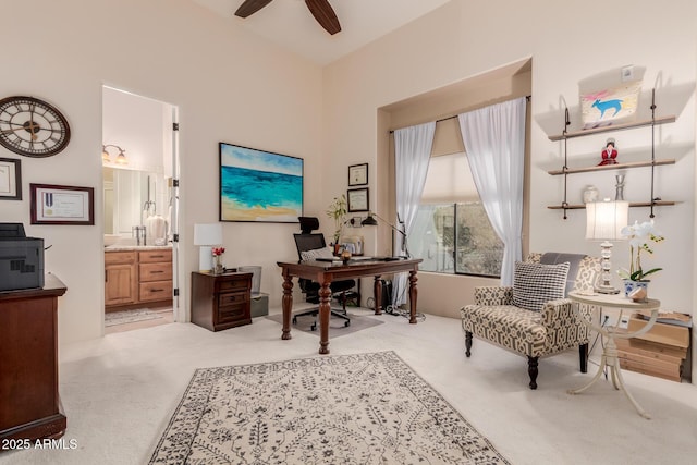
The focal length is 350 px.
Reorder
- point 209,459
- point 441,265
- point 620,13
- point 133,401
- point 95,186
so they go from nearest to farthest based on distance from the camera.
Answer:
point 209,459
point 133,401
point 620,13
point 95,186
point 441,265

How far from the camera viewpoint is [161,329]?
3.81m

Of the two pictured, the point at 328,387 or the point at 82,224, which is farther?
the point at 82,224

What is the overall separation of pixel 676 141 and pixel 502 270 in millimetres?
1839

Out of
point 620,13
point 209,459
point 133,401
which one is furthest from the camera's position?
point 620,13

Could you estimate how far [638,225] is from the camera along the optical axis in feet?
7.11

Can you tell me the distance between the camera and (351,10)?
421cm

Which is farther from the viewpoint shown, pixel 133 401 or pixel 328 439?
pixel 133 401

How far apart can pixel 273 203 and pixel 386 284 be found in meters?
1.98

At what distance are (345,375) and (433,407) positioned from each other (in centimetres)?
73

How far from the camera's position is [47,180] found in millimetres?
3186

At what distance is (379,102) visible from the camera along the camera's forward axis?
16.1 feet

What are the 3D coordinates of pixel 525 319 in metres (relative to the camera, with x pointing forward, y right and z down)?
(2.54, 1.29, 0.64)

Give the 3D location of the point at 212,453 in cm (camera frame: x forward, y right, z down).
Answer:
(166, -65, 105)

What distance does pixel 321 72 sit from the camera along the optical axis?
18.8ft

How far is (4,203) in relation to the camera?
298 cm

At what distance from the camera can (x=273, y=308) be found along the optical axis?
4938 millimetres

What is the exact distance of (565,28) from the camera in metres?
3.24

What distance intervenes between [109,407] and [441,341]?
272cm

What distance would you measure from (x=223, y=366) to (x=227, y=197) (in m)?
2.40

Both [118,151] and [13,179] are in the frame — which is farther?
[118,151]

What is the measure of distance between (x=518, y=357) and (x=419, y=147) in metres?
2.85

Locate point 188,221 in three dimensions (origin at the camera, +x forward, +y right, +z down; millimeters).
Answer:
(4176, -1916, -131)
